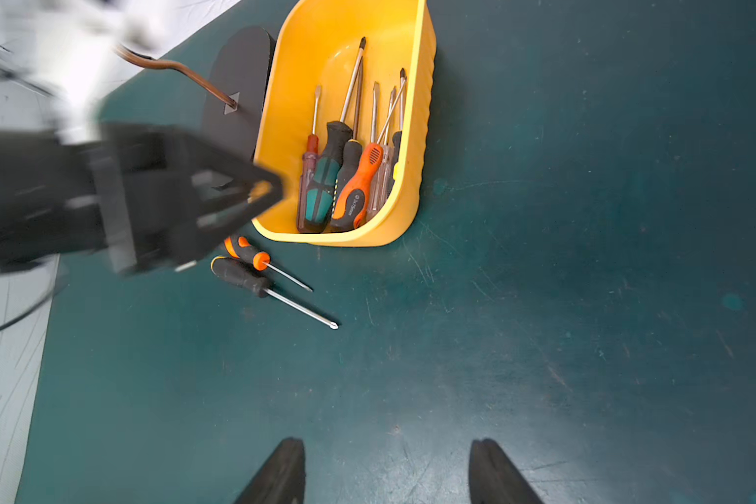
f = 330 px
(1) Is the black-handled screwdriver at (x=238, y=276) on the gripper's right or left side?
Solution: left
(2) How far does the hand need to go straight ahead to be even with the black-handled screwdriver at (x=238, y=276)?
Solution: 26.8 cm
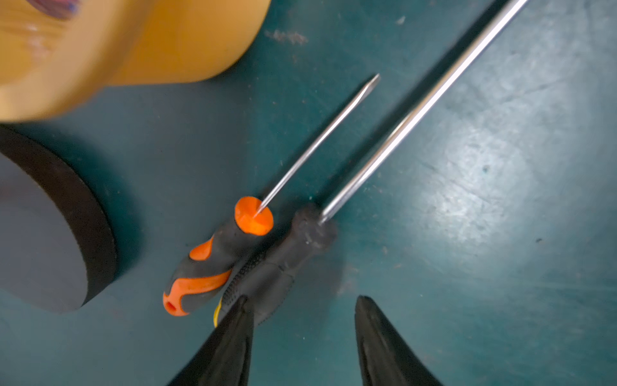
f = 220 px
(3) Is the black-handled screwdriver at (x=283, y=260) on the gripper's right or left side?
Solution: left
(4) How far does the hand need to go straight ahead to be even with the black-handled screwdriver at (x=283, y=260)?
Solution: 1.2 cm
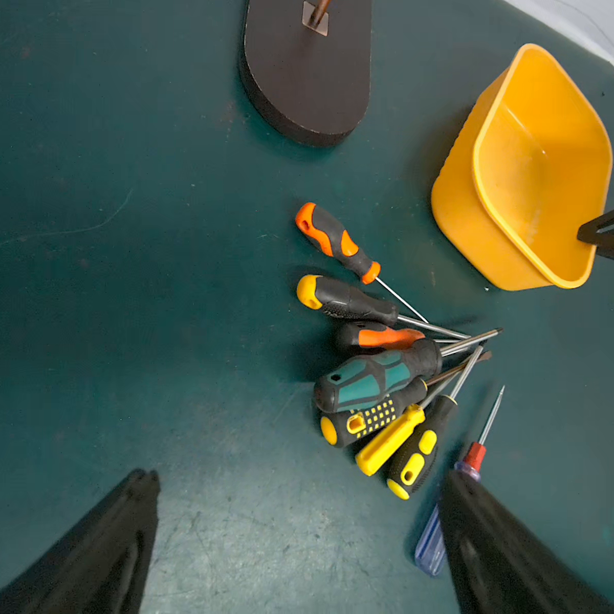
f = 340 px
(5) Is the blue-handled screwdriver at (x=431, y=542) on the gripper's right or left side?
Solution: right
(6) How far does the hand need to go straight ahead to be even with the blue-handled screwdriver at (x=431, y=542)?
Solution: 9.6 cm
